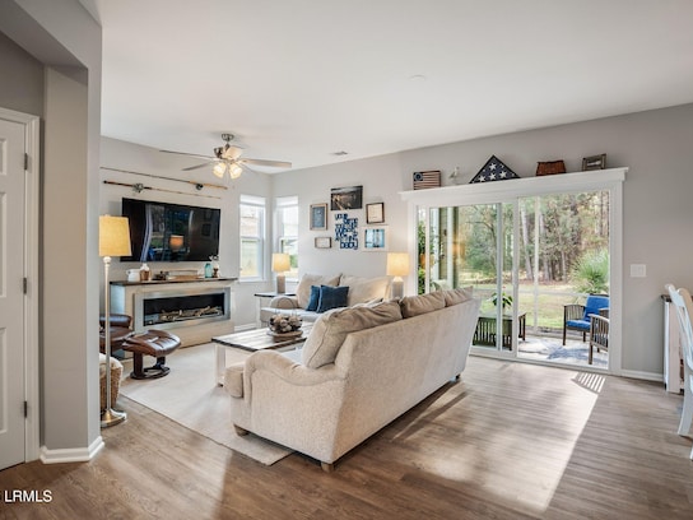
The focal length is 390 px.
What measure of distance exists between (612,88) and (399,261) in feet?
9.75

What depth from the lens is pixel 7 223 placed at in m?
2.42

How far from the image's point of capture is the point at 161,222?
223 inches

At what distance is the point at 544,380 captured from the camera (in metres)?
4.01

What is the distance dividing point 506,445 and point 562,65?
2.91m

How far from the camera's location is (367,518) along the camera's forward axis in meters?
1.91

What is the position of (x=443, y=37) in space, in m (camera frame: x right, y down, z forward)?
(0.69, -1.56, 2.72)

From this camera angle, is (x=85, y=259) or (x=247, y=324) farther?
(x=247, y=324)

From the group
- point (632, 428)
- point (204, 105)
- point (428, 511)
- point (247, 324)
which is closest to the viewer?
point (428, 511)

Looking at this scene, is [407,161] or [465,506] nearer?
[465,506]

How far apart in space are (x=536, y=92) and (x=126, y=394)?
15.3 ft

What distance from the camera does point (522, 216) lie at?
6.80 m

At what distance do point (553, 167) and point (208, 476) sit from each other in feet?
14.6

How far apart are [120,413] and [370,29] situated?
3395mm

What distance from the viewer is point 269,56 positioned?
10.0 feet

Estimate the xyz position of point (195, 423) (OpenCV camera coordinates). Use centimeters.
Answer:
(-113, 123, 301)

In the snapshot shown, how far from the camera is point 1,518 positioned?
201cm

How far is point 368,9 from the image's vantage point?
2.43 meters

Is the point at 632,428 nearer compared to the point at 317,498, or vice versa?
the point at 317,498

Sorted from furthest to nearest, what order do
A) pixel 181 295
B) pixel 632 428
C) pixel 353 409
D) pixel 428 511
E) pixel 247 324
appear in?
pixel 247 324 → pixel 181 295 → pixel 632 428 → pixel 353 409 → pixel 428 511

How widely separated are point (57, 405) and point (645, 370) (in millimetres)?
5147

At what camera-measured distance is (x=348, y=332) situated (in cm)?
230

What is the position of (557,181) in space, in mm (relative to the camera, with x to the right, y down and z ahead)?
(2401, -890, 4364)
